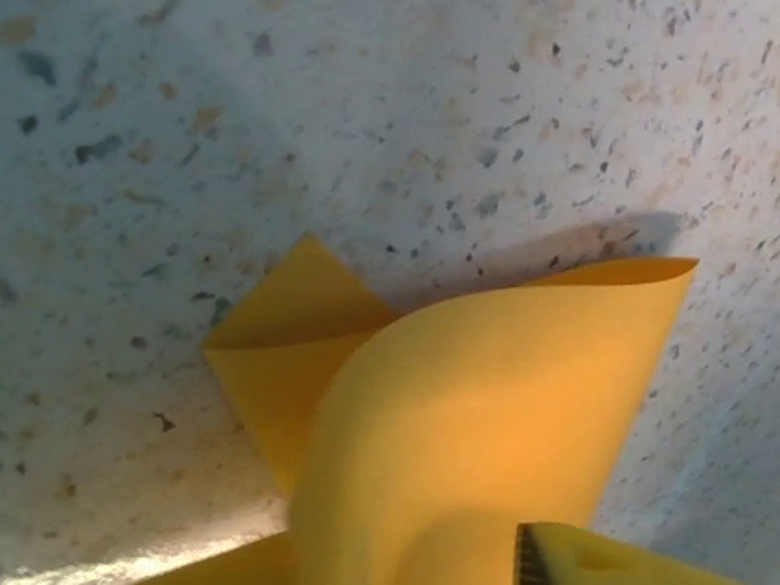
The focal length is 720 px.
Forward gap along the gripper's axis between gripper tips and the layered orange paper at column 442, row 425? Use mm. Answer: 11 mm from the fingertips.
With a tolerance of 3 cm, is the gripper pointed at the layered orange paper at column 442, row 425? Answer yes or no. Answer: yes
